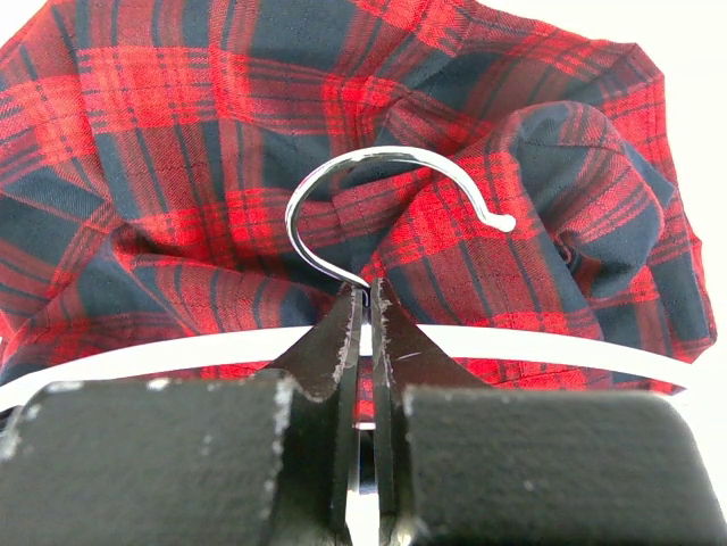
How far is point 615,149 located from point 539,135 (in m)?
0.032

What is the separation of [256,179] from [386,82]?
0.083m

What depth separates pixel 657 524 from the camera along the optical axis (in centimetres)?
3.4

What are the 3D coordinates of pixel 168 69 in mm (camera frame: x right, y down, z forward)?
(-94, -96, 206)

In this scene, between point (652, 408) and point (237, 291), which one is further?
point (237, 291)

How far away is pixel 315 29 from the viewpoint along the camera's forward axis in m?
0.195

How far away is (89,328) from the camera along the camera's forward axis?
0.267 metres

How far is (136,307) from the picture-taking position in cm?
25.8

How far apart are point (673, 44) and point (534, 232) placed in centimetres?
12.8

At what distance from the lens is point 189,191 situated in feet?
0.735

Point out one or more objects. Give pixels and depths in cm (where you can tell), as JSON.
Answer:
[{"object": "hanger", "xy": [170, 355]}, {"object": "skirt", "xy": [205, 102], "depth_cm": 21.8}]

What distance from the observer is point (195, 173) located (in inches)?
8.86

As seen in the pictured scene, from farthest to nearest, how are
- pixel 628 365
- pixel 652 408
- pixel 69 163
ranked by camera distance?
pixel 69 163 → pixel 628 365 → pixel 652 408

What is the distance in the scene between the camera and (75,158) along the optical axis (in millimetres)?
207

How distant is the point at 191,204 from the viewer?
22.5 centimetres

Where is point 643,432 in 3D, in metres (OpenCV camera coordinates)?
(0.023, 0.013, 0.037)

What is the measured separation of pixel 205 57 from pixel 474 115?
13.6cm
